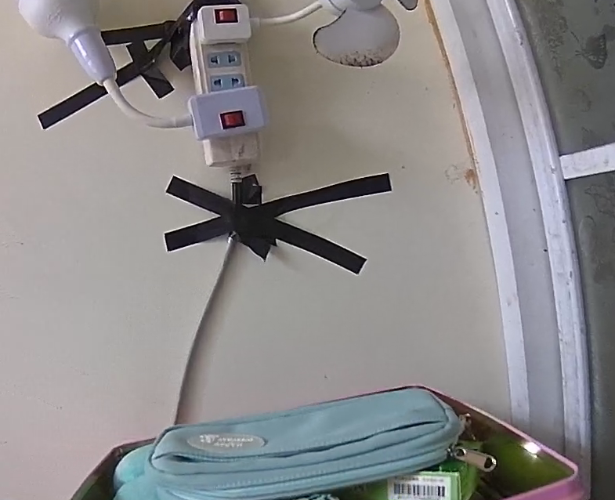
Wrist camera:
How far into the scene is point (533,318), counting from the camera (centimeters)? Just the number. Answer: 59.2
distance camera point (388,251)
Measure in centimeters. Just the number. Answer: 61.3
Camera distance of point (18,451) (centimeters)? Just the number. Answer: 54.0
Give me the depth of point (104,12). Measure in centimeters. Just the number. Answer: 57.8
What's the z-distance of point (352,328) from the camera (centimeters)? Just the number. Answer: 60.3
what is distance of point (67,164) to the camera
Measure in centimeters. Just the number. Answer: 56.4
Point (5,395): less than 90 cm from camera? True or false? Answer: true
